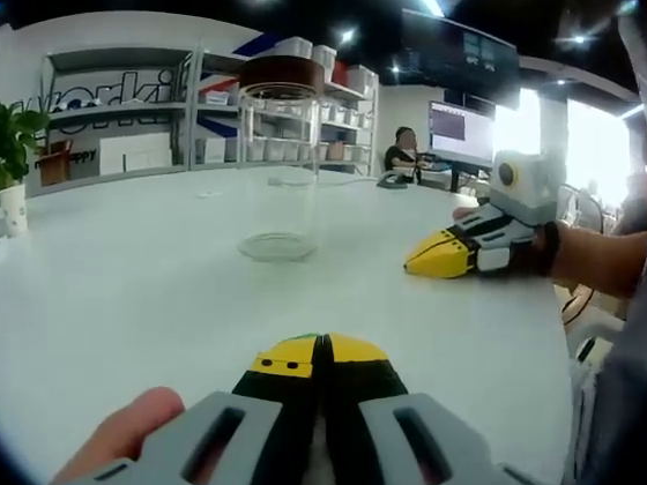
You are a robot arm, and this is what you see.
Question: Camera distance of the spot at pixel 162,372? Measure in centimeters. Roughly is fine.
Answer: 10

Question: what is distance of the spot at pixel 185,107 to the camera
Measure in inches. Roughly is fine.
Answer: 62

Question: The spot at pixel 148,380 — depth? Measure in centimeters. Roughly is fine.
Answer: 9

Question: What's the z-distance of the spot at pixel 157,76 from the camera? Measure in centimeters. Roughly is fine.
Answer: 158

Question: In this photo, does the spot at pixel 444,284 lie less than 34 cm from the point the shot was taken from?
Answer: Yes.

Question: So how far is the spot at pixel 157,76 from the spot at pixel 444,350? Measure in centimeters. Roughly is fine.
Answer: 283

